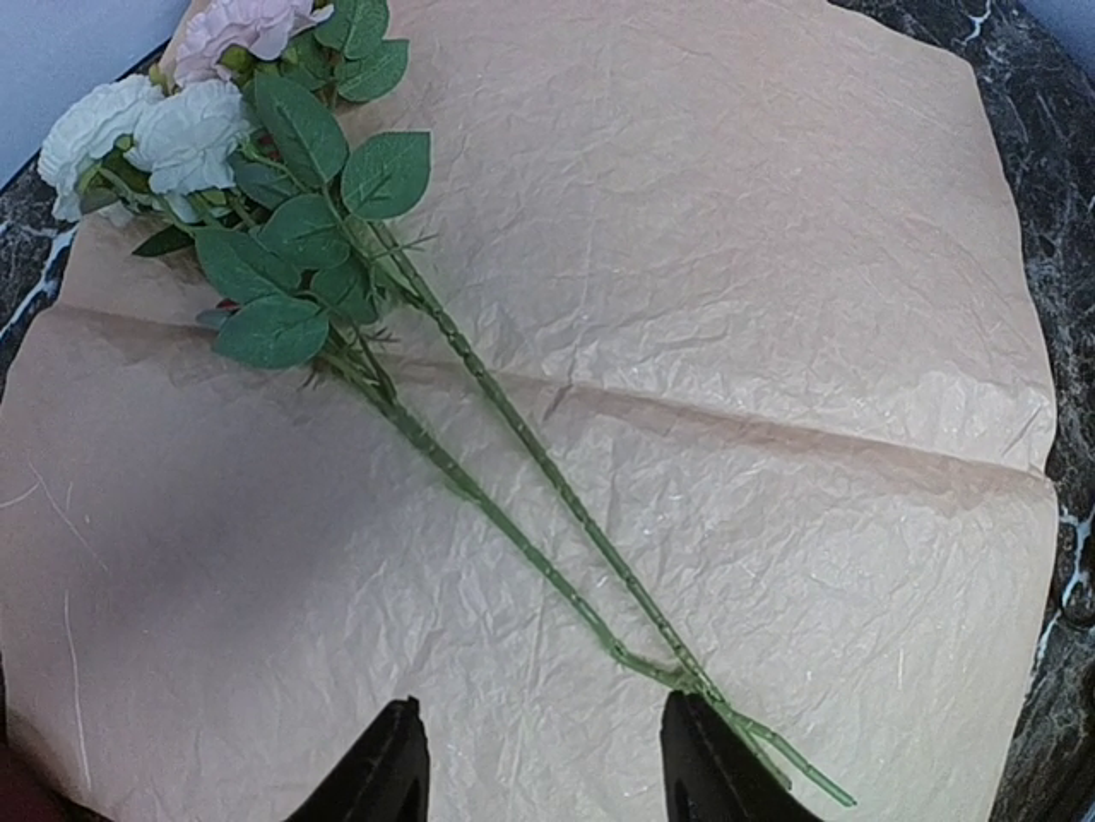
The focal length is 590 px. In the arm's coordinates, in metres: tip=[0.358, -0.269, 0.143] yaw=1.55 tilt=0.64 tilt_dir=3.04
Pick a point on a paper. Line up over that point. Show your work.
Paper: pixel (724, 223)
Spot straight below the gripper: (526, 625)
Error right in the picture ≈ 0.092 m
Error up in the picture ≈ 0.170 m
Picture right, in the arm's axes = (cos(yaw), sin(yaw)) = (cos(1.55), sin(1.55)) = (0.021, 1.000)
Picture up, in the arm's axes = (-sin(yaw), cos(yaw)) = (-1.000, 0.021)
Move = error right * picture right + error up * picture up = 0.092 * (0.021, 1.000) + 0.170 * (-1.000, 0.021) = (-0.168, 0.096) m
Goal = tip + move = (0.358, -0.269) + (-0.168, 0.096) = (0.190, -0.173) m
Distance to move = sqrt((-0.168)^2 + 0.096^2) = 0.193 m
Lined up before moving (within 0.02 m)? 0.193 >= 0.02, so no
